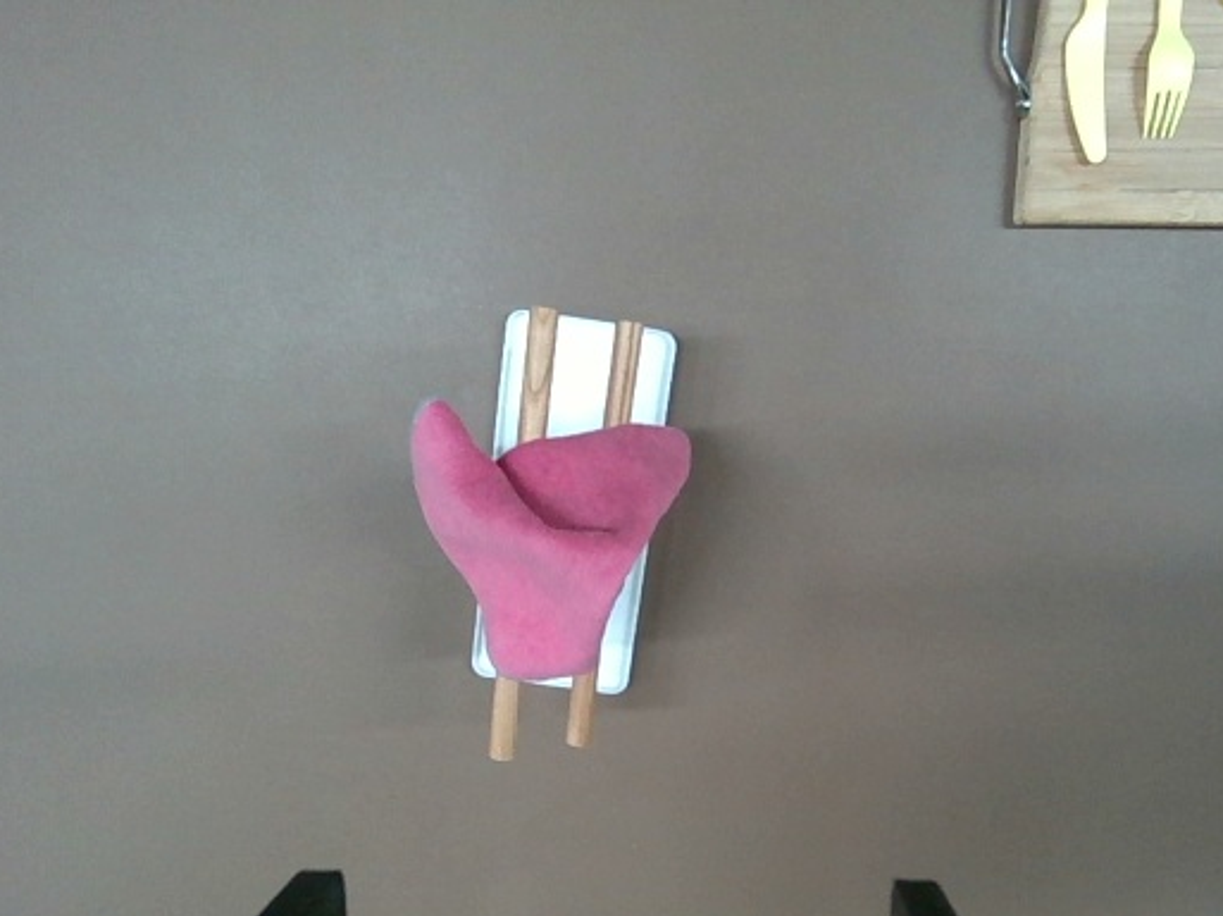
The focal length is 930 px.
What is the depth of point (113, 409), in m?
0.584
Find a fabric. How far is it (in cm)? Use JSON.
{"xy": [544, 525], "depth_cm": 42.6}
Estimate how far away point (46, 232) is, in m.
0.559
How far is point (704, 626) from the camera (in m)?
0.626
